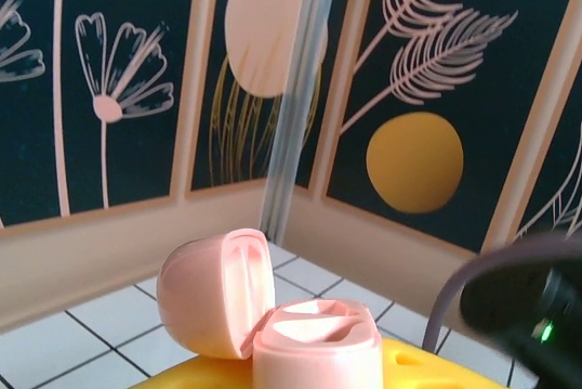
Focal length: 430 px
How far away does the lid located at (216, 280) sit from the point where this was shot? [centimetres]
7.1 centimetres.
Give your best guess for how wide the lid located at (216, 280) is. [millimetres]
22 millimetres.
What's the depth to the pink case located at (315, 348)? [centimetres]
6.0 centimetres.
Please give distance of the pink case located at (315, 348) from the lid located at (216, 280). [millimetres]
21 millimetres.
